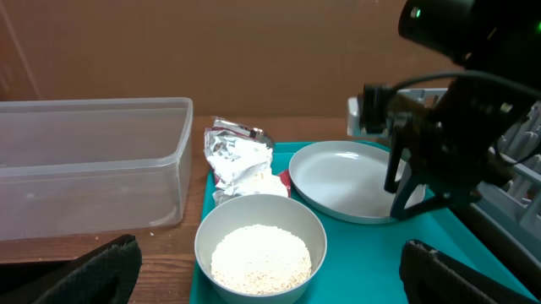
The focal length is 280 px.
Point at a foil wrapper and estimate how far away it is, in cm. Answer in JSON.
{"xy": [239, 144], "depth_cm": 38.9}
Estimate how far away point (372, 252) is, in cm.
29.6
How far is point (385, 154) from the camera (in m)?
0.443
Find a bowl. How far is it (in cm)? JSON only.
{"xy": [264, 209], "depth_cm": 30.3}
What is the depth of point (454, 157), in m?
0.217
